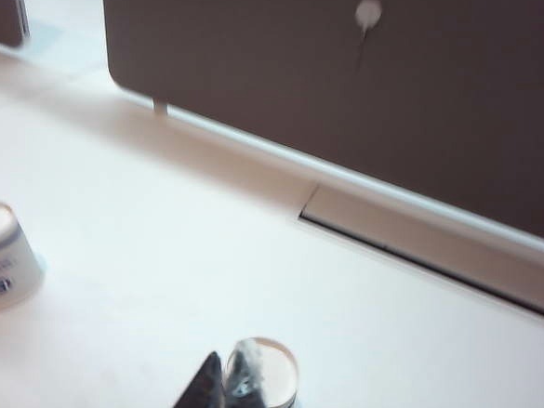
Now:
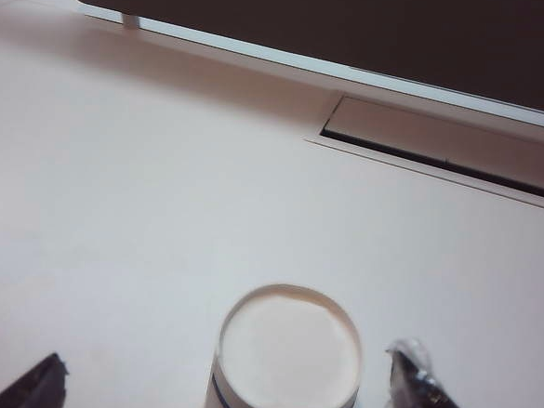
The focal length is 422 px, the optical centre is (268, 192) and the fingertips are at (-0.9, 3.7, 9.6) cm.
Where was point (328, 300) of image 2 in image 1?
[285, 348]
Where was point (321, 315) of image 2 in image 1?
[280, 356]
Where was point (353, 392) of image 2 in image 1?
[293, 394]
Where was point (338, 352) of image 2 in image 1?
[286, 375]
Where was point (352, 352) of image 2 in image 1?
[294, 375]
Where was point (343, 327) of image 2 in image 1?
[291, 362]
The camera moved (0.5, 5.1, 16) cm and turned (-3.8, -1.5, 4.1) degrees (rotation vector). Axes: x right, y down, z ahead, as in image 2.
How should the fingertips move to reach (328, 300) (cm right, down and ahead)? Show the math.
In image 1: (285, 348)
Lens distortion: small
Corrected for the turn = (285, 348) rotated by (3.8, 1.5, -4.1) degrees = (305, 315)
Disparity in x = 305 - 328 = -23 px
Pixels from centre = 305 - 268 = 37 px
Depth = (focal length * move right - pixels from centre * move ahead) / disparity = (422 * 0.5 - 37 * 16) / (-23) = (211 - 592) / (-23) = -381 / (-23) = 16.6 cm
Right of the camera = (x - centre x) * depth / focal length = (328 - 268) * 16.6 / 422 = 2.4 cm
Down from the camera = (y - centre y) * depth / focal length = (300 - 192) * 16.6 / 422 = 4.2 cm
Offset = (right, down, depth) - fingertips = (2.4, 4.2, 16.6) - (-0.9, 3.7, 9.6) = (3.3, 0.5, 7.0) cm
Between the fingers? no
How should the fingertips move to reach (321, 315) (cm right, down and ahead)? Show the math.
In image 1: (280, 356)
Lens distortion: small
Corrected for the turn = (280, 356) rotated by (3.8, 1.5, -4.1) degrees = (301, 323)
Disparity in x = 301 - 321 = -20 px
Pixels from centre = 301 - 268 = 33 px
Depth = (focal length * move right - pixels from centre * move ahead) / disparity = (422 * 0.5 - 33 * 16) / (-20) = (211 - 528) / (-20) = -317 / (-20) = 15.8 cm
Right of the camera = (x - centre x) * depth / focal length = (321 - 268) * 15.8 / 422 = 2.0 cm
Down from the camera = (y - centre y) * depth / focal length = (315 - 192) * 15.8 / 422 = 4.6 cm
Offset = (right, down, depth) - fingertips = (2.0, 4.6, 15.8) - (-0.9, 3.7, 9.6) = (2.9, 0.9, 6.2) cm
Between the fingers? no
